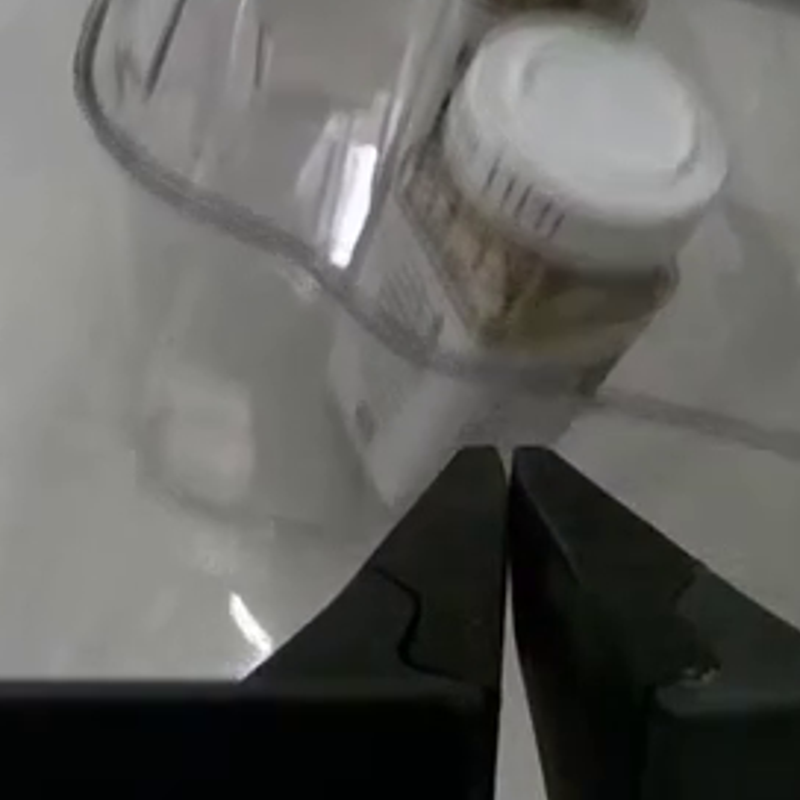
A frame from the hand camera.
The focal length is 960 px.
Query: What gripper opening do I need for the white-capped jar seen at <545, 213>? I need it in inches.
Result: Somewhere near 2.0 in.
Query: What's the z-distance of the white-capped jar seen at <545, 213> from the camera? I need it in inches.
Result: Around 5.5 in.
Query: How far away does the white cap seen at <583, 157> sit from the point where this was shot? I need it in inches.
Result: I'd say 5.6 in.
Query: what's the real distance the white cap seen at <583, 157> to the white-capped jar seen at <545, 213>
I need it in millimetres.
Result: It comes to 10 mm.
